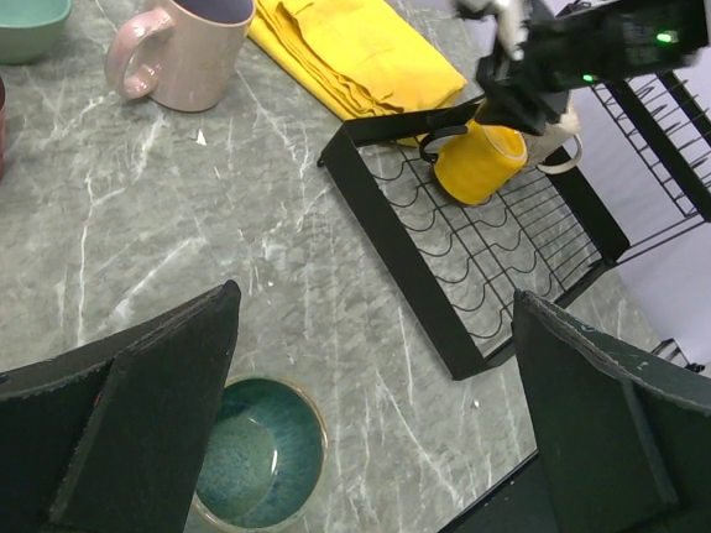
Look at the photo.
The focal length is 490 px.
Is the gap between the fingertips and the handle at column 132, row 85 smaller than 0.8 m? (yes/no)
yes

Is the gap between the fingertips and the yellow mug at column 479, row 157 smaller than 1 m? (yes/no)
yes

